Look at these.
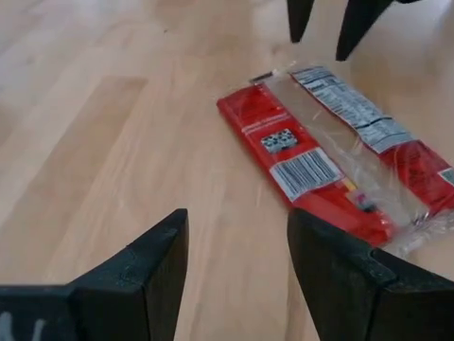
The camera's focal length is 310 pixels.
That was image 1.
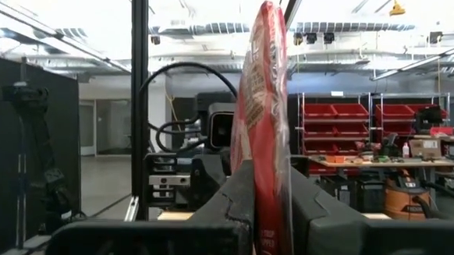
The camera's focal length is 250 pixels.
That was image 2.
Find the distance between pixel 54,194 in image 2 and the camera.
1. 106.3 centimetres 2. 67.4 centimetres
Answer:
2
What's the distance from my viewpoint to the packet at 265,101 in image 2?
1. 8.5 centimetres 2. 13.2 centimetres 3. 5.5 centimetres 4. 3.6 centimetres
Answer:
1
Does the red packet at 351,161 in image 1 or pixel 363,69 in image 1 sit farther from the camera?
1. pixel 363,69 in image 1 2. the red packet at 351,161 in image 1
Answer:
1
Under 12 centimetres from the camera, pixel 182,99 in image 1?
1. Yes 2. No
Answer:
2
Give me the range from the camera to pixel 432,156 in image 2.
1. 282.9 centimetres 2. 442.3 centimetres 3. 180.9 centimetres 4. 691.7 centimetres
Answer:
1
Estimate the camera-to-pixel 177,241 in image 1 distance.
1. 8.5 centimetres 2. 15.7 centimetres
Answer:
1
